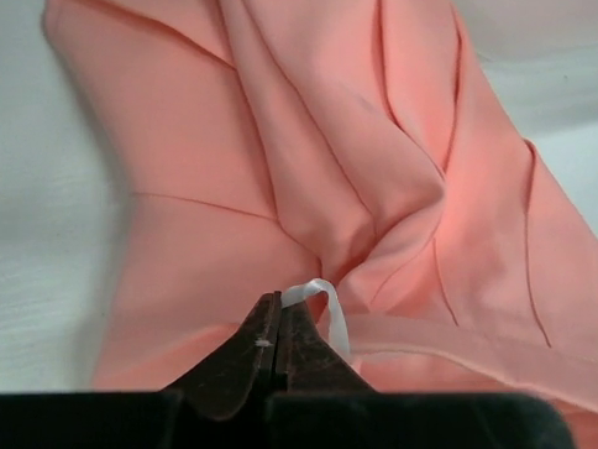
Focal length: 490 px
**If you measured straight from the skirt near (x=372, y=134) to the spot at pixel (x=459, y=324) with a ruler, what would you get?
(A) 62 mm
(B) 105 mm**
(B) 105 mm

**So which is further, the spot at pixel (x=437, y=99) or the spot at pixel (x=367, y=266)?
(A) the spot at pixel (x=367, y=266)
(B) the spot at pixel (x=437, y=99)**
(B) the spot at pixel (x=437, y=99)

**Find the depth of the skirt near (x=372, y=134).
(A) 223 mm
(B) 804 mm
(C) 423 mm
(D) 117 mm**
(A) 223 mm

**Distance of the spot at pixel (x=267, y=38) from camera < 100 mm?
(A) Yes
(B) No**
(B) No

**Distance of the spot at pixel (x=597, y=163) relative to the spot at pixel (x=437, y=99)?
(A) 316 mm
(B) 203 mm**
(B) 203 mm

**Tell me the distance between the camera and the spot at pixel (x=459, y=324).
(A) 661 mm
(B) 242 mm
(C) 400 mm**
(B) 242 mm

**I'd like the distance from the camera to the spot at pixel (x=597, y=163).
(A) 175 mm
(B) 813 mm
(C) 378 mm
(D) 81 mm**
(C) 378 mm

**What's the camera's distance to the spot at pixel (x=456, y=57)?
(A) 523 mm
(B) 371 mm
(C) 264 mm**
(C) 264 mm

